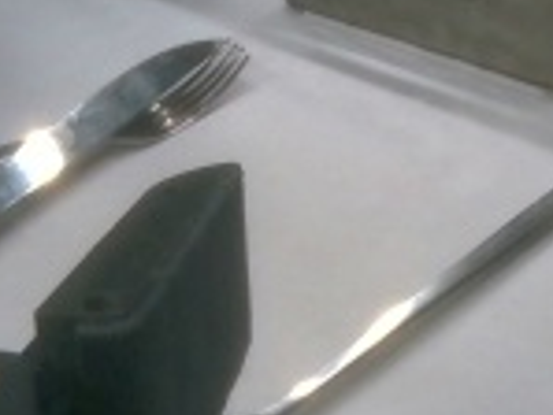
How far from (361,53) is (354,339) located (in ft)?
0.453

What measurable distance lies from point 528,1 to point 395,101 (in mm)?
60

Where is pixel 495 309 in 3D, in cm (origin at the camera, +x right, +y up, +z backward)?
(5.7, -2.6, -20.3)

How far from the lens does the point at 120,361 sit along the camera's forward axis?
2.75 inches

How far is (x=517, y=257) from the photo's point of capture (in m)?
0.213

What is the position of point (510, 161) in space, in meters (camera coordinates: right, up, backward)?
(0.073, 0.014, -0.243)

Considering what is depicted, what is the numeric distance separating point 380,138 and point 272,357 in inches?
3.56

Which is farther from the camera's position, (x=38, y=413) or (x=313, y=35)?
(x=313, y=35)

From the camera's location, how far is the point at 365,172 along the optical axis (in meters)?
0.256

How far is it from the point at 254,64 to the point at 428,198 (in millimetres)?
112

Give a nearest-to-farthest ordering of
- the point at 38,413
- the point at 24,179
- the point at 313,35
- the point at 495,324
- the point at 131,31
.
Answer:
1. the point at 38,413
2. the point at 495,324
3. the point at 24,179
4. the point at 313,35
5. the point at 131,31

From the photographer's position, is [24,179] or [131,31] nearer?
[24,179]

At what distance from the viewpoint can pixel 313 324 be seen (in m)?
0.215

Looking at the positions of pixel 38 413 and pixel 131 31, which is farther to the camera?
pixel 131 31

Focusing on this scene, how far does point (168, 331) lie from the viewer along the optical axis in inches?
3.00

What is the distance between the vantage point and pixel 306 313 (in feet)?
0.718

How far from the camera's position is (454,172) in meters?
0.245

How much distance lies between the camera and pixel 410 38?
29.9cm

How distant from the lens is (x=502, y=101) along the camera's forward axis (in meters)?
0.266

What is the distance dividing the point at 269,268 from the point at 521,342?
0.250ft

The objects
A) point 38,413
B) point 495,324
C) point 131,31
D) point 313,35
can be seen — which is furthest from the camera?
point 131,31

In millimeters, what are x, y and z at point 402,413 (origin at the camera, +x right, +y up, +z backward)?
(30, -48, -189)

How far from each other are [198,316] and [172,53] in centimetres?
23.5
